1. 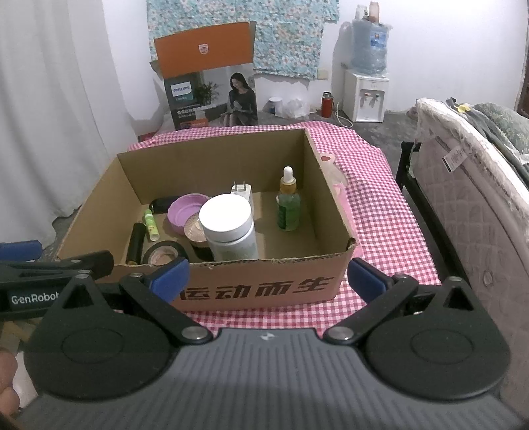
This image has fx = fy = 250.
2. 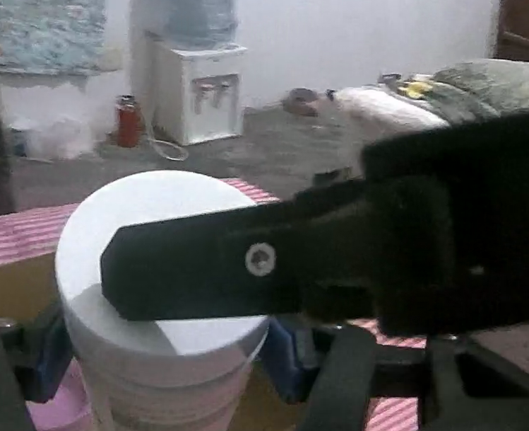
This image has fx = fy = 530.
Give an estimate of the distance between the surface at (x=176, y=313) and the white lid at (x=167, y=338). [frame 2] 0.012 m
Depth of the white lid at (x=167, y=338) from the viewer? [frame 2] 0.098 m
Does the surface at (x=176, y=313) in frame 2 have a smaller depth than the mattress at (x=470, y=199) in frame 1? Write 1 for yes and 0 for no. 1
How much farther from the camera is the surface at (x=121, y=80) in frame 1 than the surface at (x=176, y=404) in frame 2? 1.030 m
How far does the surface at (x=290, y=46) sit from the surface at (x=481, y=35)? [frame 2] 1.448 m
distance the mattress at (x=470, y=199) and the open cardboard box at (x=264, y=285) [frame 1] 0.563 m
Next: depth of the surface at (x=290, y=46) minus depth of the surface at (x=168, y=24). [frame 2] 0.407 m
